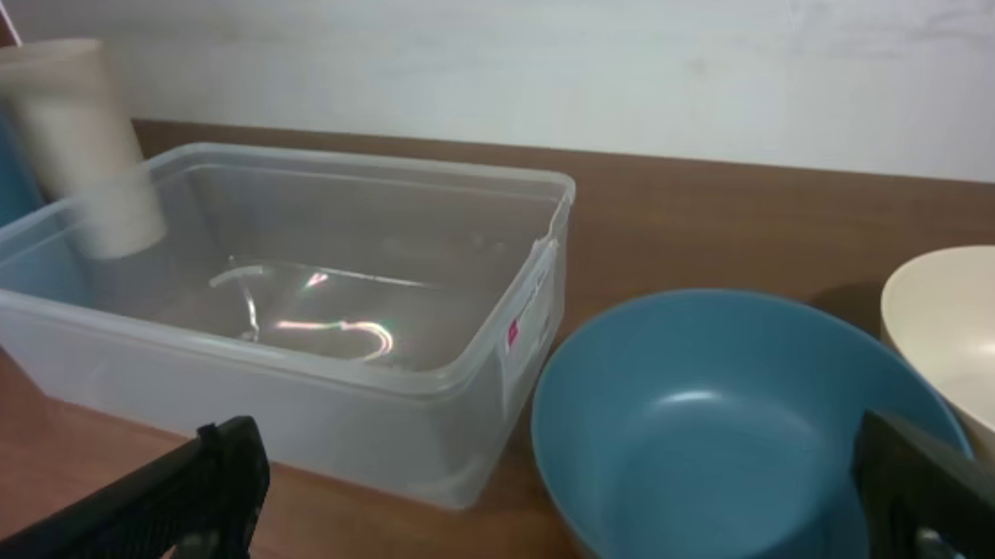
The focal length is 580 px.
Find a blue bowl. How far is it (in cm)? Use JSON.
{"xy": [706, 392], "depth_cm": 31.3}
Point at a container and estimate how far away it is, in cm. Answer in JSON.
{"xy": [338, 302], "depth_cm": 42.4}
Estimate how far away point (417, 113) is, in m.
0.692
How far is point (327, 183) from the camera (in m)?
0.411
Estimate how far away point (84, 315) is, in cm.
27.0
